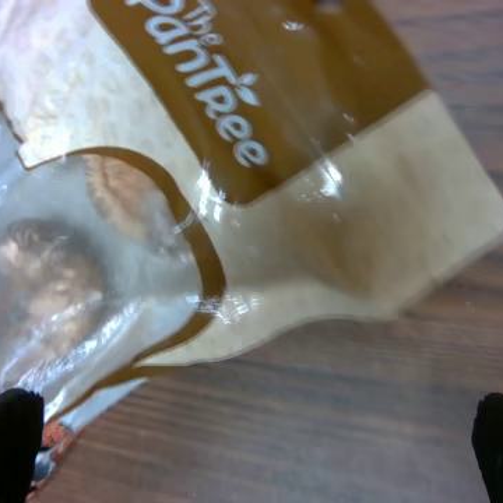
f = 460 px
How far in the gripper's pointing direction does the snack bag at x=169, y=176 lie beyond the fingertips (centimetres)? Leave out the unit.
6.2
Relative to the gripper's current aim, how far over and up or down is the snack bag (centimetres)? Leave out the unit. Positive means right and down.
(-2.7, -3.4)
